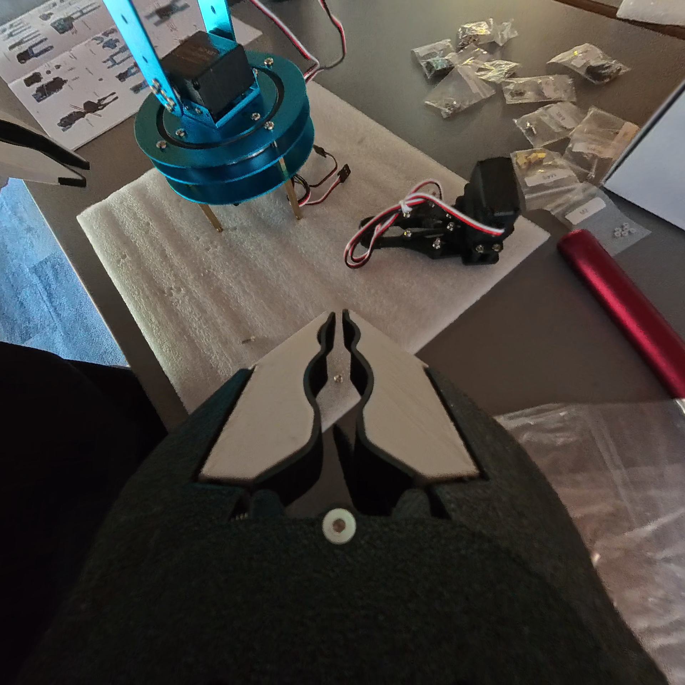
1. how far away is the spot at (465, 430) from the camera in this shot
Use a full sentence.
Looking through the camera, the spot at (465, 430) is about 2.9 inches away.
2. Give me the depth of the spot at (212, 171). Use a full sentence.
In camera coordinates, the spot at (212, 171) has a depth of 7.2 inches.
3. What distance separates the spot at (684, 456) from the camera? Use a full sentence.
The camera is separated from the spot at (684, 456) by 6.2 inches.
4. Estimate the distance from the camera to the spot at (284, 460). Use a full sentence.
From the look of it, the spot at (284, 460) is 2.6 inches from the camera.
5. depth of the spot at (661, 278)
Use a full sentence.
The camera sees the spot at (661, 278) at a depth of 7.7 inches.
